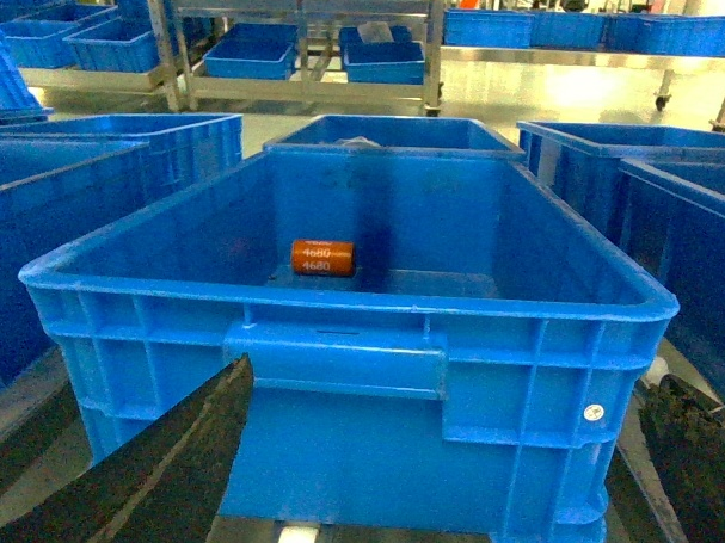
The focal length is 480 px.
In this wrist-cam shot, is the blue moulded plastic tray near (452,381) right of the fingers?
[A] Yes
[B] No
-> A
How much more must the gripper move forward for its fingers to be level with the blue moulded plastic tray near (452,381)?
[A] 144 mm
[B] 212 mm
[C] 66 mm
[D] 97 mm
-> D
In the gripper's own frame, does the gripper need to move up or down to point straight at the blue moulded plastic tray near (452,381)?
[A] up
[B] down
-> B
